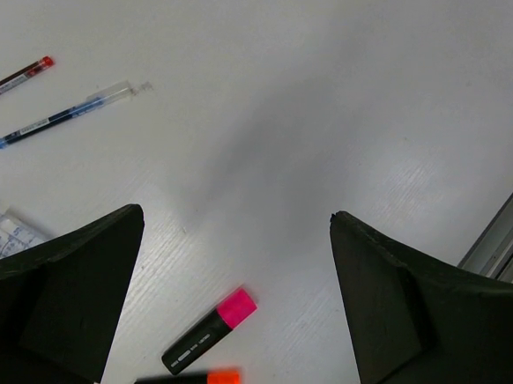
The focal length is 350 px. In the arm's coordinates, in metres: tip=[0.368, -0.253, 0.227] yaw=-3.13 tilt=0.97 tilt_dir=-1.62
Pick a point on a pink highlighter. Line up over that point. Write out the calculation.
Pink highlighter: pixel (209, 332)
Spot straight below the gripper: (224, 210)
Offset right in the image ≈ -0.013 m
Offset up in the image ≈ -0.120 m
Image right, in the arm's axes = (cos(yaw), sin(yaw)) = (cos(-3.13), sin(-3.13)) = (-1.000, -0.012)
Image up, in the arm's axes = (-sin(yaw), cos(yaw)) = (0.012, -1.000)
Move = offset right · image right + offset up · image up = -0.013 · (-1.000, -0.012) + (-0.120) · (0.012, -1.000) = (0.012, 0.120) m
New position = tip + move = (0.368, -0.253) + (0.012, 0.120) = (0.380, -0.133) m
Distance to move = √(0.012² + 0.120²) = 0.121 m
Already lined up (within 0.02 m)? 0.121 ≥ 0.02, so no
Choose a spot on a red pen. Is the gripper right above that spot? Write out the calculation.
Red pen: pixel (11, 83)
Spot straight below the gripper: (224, 210)
Offset right in the image ≈ -0.214 m
Offset up in the image ≈ 0.123 m
Image right, in the arm's axes = (cos(yaw), sin(yaw)) = (cos(-3.13), sin(-3.13)) = (-1.000, -0.012)
Image up, in the arm's axes = (-sin(yaw), cos(yaw)) = (0.012, -1.000)
Move = offset right · image right + offset up · image up = -0.214 · (-1.000, -0.012) + 0.123 · (0.012, -1.000) = (0.215, -0.120) m
New position = tip + move = (0.368, -0.253) + (0.215, -0.120) = (0.583, -0.373) m
Distance to move = √(0.215² + (-0.120)²) = 0.246 m
Lined up (within 0.02 m)? 0.246 ≥ 0.02, so no
